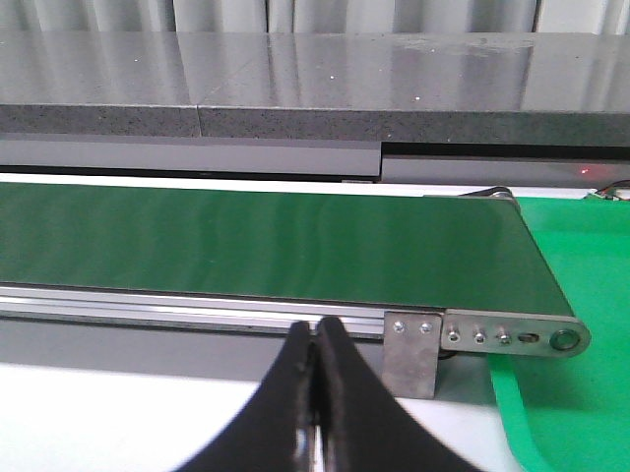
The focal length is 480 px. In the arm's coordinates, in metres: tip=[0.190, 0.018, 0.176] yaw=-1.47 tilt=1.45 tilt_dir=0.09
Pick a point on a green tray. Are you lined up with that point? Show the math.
Green tray: pixel (565, 407)
Spot straight below the gripper: below the picture
Error right in the picture ≈ 0.156 m
Error up in the picture ≈ 0.130 m
Picture right, in the arm's axes = (cos(yaw), sin(yaw)) = (cos(-1.47), sin(-1.47)) = (0.101, -0.995)
Picture up, in the arm's axes = (-sin(yaw), cos(yaw)) = (0.995, 0.101)
Move = error right × picture right + error up × picture up = 0.156 × (0.101, -0.995) + 0.130 × (0.995, 0.101) = (0.145, -0.142) m
New position = tip + move = (0.190, 0.018) + (0.145, -0.142) = (0.335, -0.124) m
Distance to move = √(0.145² + (-0.142)²) = 0.203 m
Lined up (within 0.02 m)? 0.203 ≥ 0.02, so no
